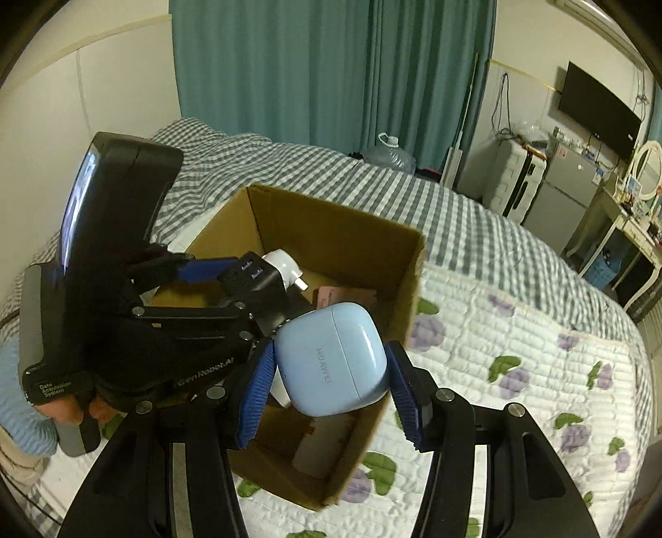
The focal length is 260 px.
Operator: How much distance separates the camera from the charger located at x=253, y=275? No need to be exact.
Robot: About 188 mm.
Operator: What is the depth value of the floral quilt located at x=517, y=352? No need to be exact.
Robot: Close to 235 mm.
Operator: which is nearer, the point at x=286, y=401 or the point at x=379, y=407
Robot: The point at x=379, y=407, I think.
